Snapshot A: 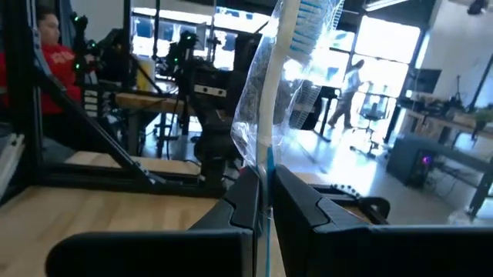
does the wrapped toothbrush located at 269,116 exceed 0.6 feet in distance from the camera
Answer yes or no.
no
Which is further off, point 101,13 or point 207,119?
point 101,13
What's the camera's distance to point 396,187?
9.5 feet
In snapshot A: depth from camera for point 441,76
11.9 feet
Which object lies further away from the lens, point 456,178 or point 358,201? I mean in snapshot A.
point 456,178
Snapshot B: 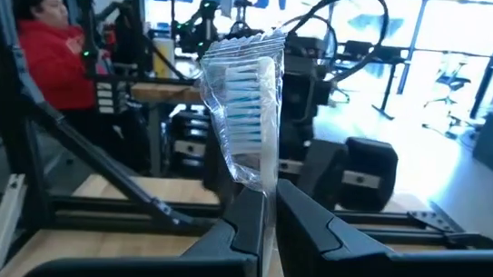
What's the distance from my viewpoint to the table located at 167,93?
4.7 feet
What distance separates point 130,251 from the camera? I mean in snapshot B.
1.5 feet
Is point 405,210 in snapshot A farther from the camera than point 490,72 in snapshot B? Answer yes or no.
no
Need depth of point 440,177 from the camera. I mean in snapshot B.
8.3 feet
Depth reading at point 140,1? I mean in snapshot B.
5.1 feet
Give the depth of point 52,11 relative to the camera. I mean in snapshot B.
5.6 feet
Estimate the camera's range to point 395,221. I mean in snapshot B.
1.8 feet
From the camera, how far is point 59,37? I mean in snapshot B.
5.3 feet
